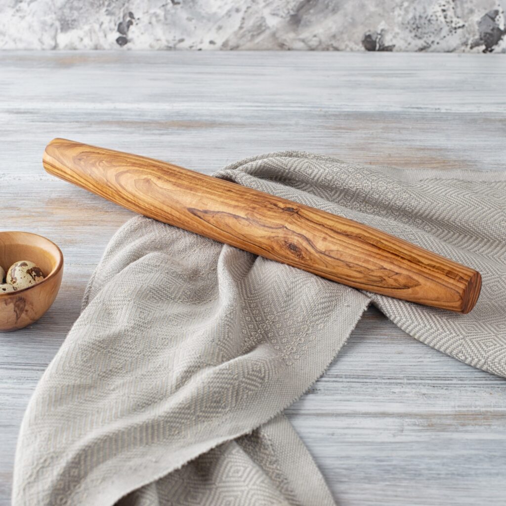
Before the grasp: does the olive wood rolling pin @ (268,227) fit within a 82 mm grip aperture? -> yes
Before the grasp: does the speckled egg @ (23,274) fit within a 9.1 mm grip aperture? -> no
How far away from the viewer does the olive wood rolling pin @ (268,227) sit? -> Close to 85.6 cm.
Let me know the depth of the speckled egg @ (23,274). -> Its depth is about 78.2 cm.
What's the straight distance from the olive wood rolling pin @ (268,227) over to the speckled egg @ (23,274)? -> That's roughly 21.8 cm.
